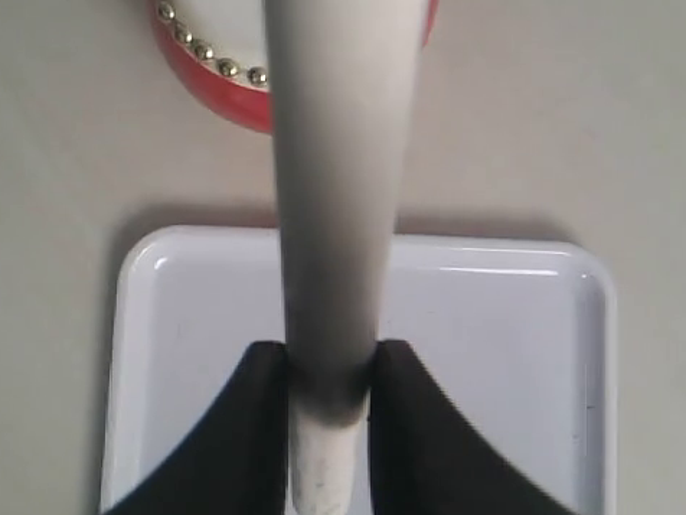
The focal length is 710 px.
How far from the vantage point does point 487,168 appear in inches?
15.25

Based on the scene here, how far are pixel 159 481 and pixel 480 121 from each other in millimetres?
338

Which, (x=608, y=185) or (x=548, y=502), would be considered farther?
(x=608, y=185)

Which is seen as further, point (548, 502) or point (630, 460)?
point (630, 460)

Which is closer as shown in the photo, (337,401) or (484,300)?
(337,401)

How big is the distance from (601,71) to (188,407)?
0.943 ft

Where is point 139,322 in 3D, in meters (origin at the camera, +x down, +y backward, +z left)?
(0.033, -0.369, 0.106)

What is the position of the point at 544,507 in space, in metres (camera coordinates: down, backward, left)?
(0.025, -0.074, -0.020)

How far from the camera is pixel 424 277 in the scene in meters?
0.382

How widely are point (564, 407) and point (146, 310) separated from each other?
8.85 inches

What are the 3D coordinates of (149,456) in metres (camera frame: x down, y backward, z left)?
(0.101, -0.373, 0.099)

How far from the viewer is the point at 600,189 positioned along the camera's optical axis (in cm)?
39.2

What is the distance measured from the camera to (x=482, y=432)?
1.263ft

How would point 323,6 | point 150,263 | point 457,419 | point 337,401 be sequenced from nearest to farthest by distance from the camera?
point 323,6
point 457,419
point 337,401
point 150,263

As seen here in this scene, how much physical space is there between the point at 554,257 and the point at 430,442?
0.314 metres

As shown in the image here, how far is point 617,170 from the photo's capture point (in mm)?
393

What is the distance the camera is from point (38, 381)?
37.1 centimetres

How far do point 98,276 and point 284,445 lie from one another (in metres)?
0.291

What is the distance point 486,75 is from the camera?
38.8cm

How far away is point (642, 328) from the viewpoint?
39.3 centimetres

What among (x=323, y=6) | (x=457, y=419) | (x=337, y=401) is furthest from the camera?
(x=337, y=401)

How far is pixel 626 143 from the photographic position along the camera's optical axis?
39.3 centimetres

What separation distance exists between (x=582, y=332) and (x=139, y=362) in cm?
23.3
